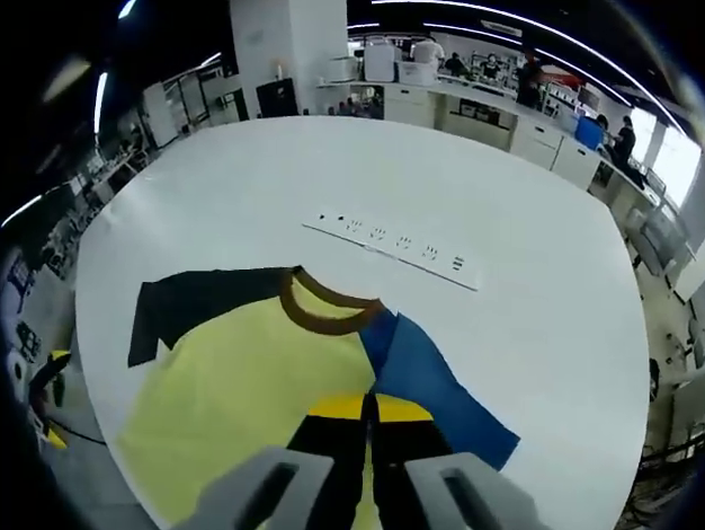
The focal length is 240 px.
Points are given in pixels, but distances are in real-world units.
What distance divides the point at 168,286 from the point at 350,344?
33.2 cm

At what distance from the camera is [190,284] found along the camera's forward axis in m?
0.322

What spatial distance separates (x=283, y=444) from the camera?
0.180m

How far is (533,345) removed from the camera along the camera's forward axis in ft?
0.736

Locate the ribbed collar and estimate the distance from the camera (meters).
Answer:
(329,312), 0.274 meters

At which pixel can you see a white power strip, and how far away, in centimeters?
(399, 236), 35.5 centimeters

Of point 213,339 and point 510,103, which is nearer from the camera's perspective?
point 213,339

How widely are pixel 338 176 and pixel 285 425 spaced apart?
45.8 cm

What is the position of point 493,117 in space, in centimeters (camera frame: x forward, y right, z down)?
(308.7, 244.5, -269.8)

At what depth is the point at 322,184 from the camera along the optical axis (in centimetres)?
46.9

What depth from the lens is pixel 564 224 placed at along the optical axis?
368 millimetres

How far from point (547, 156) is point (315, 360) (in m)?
2.199

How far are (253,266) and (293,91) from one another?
2.394 metres

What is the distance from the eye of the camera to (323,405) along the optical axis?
0.091 metres

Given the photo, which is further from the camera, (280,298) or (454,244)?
(454,244)

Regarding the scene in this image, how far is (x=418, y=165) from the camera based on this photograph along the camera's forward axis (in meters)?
0.507

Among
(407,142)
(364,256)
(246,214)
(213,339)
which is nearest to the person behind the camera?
(213,339)

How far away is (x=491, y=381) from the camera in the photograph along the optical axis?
0.678 feet

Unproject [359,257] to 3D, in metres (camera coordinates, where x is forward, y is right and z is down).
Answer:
(0.333, 0.010, -0.010)
